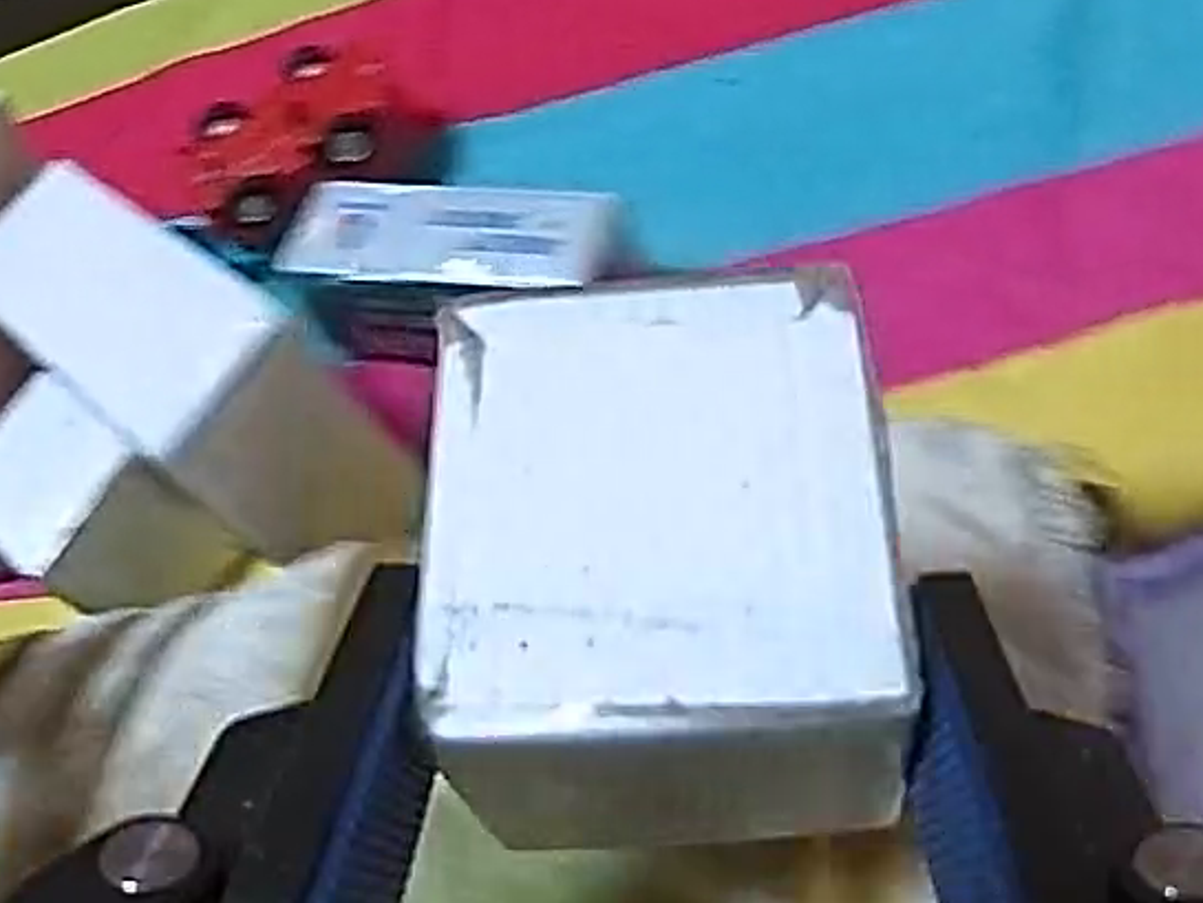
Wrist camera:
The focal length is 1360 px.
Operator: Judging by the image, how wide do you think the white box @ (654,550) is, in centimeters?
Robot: That'd be about 4 cm.
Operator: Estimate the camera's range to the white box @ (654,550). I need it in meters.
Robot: It's 0.11 m away.
